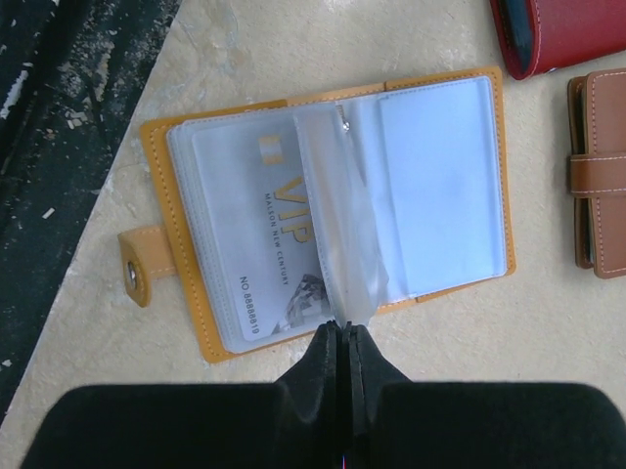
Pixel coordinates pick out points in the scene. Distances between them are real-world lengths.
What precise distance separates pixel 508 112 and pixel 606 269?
0.10m

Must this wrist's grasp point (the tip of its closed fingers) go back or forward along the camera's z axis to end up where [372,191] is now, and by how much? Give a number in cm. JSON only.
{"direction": "forward", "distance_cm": 2.9}

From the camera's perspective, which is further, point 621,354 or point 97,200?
point 621,354

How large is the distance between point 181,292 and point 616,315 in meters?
0.24

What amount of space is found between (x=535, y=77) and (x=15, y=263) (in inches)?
10.00

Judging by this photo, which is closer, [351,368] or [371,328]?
[351,368]

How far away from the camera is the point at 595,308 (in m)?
0.23

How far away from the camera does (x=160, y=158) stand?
0.17m

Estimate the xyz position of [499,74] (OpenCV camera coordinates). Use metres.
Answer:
(0.091, -0.078, 0.199)

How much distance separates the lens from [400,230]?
0.18 meters

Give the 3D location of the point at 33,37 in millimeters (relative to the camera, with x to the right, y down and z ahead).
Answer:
(-100, -71, 161)

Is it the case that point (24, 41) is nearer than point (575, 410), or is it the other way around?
point (575, 410)

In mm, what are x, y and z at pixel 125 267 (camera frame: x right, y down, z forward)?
(-75, 13, 177)

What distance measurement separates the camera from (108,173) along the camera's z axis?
0.569ft

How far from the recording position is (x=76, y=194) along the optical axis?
0.615 feet

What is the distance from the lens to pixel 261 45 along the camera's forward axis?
180mm

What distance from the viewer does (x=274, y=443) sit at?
3.6 centimetres

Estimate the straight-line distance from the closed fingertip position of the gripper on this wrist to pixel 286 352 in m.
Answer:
0.06

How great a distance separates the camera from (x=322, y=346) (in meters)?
0.11

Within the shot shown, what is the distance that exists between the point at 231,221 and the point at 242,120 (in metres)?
0.04

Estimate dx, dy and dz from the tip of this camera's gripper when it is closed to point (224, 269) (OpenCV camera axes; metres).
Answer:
(-0.045, -0.024, 0.025)

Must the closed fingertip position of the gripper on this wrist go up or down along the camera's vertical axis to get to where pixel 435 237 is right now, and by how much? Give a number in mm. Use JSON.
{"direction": "up", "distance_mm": 36}

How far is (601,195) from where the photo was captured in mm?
199

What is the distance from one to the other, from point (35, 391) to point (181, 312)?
0.06 meters

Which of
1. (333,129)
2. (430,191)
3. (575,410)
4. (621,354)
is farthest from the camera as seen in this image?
(621,354)

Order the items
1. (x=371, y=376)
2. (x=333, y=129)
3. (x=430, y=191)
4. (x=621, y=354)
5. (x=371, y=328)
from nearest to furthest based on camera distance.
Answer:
(x=371, y=376) < (x=333, y=129) < (x=430, y=191) < (x=371, y=328) < (x=621, y=354)

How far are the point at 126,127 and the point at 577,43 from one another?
0.21 meters
